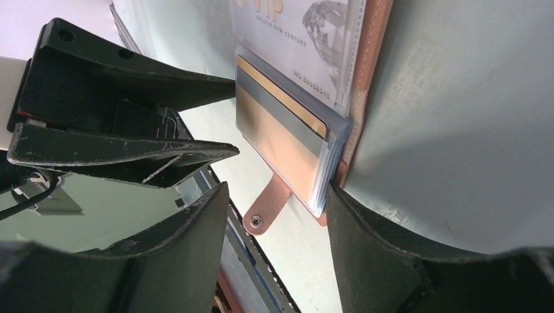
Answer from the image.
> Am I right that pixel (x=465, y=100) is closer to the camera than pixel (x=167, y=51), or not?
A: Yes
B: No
A
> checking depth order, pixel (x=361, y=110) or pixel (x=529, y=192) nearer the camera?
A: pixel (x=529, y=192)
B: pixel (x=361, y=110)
A
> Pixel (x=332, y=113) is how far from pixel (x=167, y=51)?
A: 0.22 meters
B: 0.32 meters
B
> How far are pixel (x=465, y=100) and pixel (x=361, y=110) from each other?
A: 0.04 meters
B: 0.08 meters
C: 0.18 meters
A
